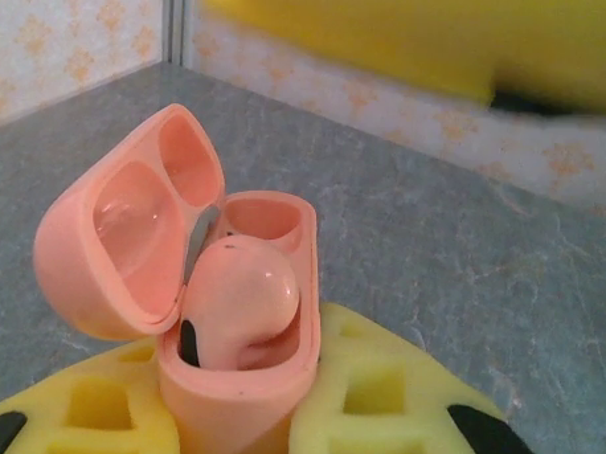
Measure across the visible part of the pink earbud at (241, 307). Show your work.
Real size ~ 1.4 cm
Edges: (187, 288), (288, 325)
Size in pixels = sqrt((288 - 187)**2 + (325 - 288)**2) = 108 px
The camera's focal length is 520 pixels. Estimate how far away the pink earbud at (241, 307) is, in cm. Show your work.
Distance from the camera = focal length * real size / size in pixels = 520 * 1.4 / 108 = 6.7 cm
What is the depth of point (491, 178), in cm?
66.7
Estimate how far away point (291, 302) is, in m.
0.065
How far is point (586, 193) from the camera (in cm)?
65.8
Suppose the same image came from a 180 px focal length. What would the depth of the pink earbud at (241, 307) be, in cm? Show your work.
Distance from the camera = focal length * real size / size in pixels = 180 * 1.4 / 108 = 2.3 cm
